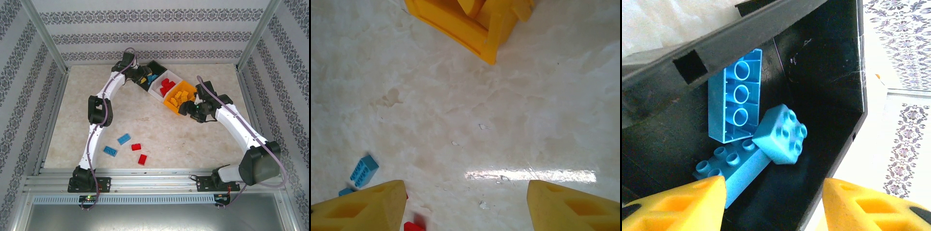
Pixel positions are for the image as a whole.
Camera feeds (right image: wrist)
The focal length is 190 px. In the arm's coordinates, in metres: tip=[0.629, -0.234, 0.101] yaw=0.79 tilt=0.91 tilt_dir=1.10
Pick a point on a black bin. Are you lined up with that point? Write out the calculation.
Black bin: at (834, 72)
Where the gripper would land if lowered vertically: (699, 150)
Gap right in the image ≈ 0.091 m
Gap up in the image ≈ 0.057 m
Image right, in the arm's axes = (cos(yaw), sin(yaw)) = (cos(0.79), sin(0.79)) = (0.704, 0.710)
Image up, in the arm's axes = (-sin(yaw), cos(yaw)) = (-0.710, 0.704)
Move = gap right × image right + gap up × image up = 0.091 × (0.704, 0.710) + 0.057 × (-0.710, 0.704) = (0.024, 0.105) m
Target = tip + move = (0.629, -0.234) + (0.024, 0.105) = (0.653, -0.129) m
Distance to move = √(0.024² + 0.105²) = 0.108 m
Lined up (within 0.02 m)? 0.108 ≥ 0.02, so no
